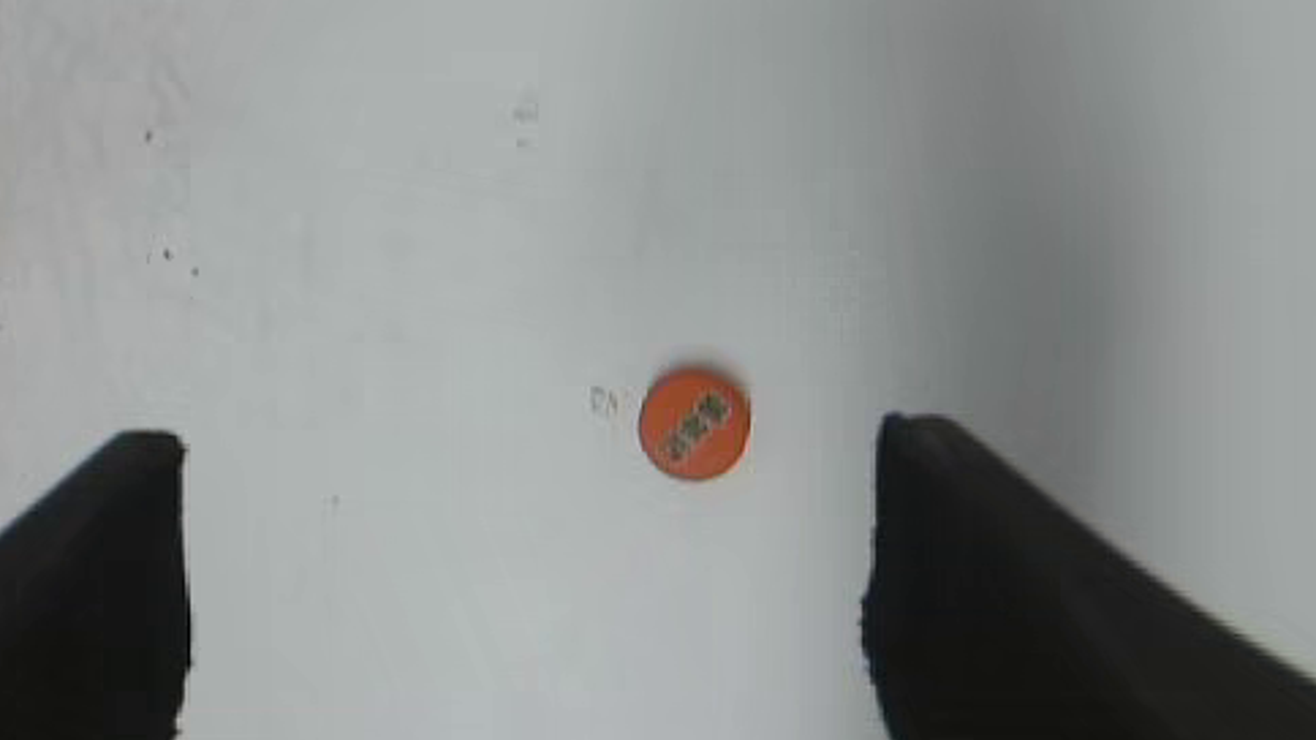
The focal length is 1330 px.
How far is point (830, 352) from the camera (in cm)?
35.3
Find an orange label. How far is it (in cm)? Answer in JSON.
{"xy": [697, 409], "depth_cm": 34.6}
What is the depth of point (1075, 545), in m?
0.095
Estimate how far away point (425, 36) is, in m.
0.371
